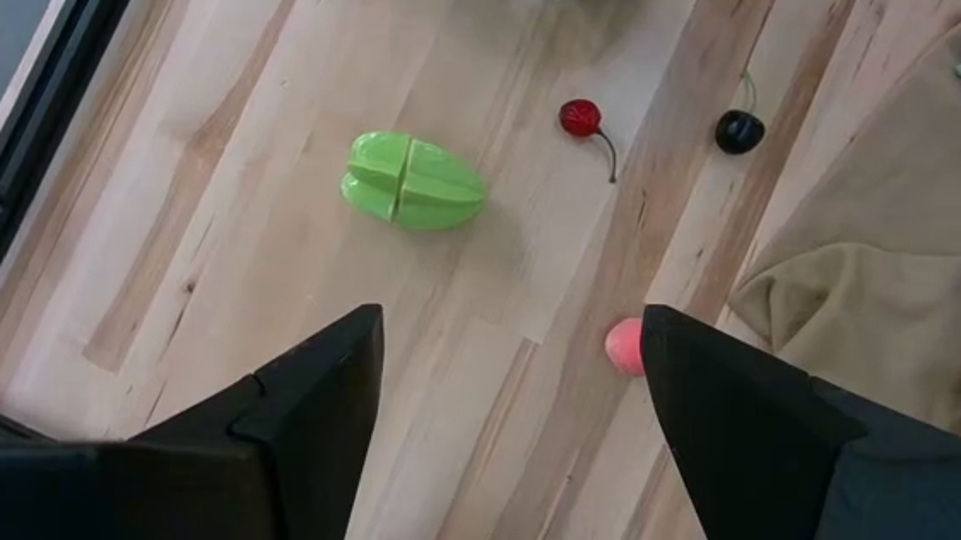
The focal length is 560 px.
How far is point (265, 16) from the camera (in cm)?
33.6
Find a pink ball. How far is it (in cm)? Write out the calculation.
Location: (624, 337)
Edges: (622, 322), (625, 373)
Size in pixels = √((625 − 622)² + (373 − 322)²) = 51 px
Real size ≈ 2.8 cm
Depth = focal length × real size / size in pixels = 560 × 2.8 / 51 = 30.7 cm
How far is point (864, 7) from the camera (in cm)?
33.0
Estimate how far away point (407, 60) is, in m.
0.333
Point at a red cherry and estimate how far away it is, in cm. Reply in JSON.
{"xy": [578, 115], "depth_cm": 31.6}
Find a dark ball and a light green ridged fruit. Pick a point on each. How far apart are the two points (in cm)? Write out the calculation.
Dark ball: pixel (741, 130), depth ≈ 31.0 cm
Light green ridged fruit: pixel (411, 183), depth ≈ 29.0 cm
Offset across the image ≈ 18.6 cm
Depth offset = 31.0 − 29.0 = 2.0 cm
Total distance = √(offset across the image² + depth offset²) = √(18.6² + 2.0²) = 18.7 cm
